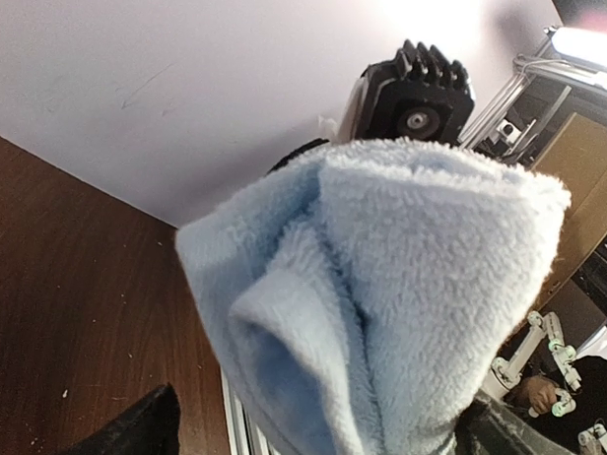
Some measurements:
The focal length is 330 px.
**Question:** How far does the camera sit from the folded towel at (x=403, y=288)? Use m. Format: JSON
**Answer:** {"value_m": 0.062}

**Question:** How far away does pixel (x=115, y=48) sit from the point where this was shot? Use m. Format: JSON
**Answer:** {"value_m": 0.440}

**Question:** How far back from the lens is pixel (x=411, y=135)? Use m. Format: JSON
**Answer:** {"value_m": 0.107}

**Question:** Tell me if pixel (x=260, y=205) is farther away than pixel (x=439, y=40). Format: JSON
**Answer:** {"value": false}

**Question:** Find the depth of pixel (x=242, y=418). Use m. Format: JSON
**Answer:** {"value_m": 0.349}

